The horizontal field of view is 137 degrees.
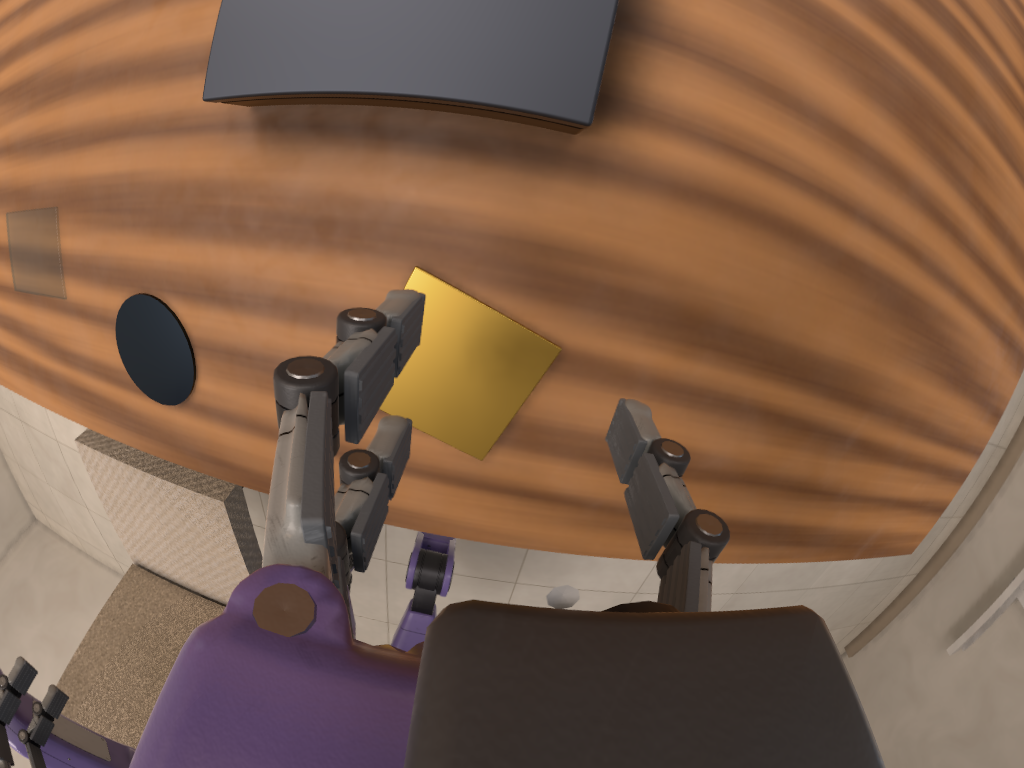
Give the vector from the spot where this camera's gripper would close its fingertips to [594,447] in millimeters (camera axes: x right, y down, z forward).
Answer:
(51, 25, 109)

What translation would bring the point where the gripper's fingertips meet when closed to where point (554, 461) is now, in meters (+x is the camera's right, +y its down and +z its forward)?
(0.026, 0.035, 0.115)

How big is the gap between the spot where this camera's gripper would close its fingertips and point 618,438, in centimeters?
4.1

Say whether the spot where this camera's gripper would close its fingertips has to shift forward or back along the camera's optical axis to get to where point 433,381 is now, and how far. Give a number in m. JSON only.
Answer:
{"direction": "forward", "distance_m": 0.087}

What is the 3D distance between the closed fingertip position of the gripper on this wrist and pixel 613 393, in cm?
10.8

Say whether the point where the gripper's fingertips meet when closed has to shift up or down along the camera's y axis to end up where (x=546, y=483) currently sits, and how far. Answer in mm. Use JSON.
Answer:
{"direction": "down", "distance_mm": 51}

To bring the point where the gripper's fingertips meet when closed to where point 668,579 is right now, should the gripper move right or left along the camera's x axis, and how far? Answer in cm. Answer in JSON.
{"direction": "right", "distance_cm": 4.1}

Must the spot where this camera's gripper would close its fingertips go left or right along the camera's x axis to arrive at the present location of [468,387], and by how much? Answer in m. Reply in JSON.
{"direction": "left", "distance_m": 0.026}

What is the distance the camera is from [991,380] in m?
0.23

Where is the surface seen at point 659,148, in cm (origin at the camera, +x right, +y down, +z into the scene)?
(7.3, -11.6, 18.0)

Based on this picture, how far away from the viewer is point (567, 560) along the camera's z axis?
4.726 ft

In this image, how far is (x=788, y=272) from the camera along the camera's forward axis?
0.20 meters

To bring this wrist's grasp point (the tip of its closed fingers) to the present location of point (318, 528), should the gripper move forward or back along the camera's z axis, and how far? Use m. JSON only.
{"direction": "back", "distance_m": 0.100}

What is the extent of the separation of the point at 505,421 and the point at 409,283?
0.10 metres

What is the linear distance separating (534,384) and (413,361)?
0.07m

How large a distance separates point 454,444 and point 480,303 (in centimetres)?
9.2

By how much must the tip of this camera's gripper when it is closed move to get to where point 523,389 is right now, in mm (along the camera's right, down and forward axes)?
(5, -12, 88)

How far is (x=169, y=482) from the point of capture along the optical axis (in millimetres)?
648

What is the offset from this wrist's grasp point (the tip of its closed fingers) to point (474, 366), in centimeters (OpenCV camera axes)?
(-2.2, -2.4, 8.2)

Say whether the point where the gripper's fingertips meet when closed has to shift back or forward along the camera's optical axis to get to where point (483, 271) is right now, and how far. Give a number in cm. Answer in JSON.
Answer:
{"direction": "forward", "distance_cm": 6.0}
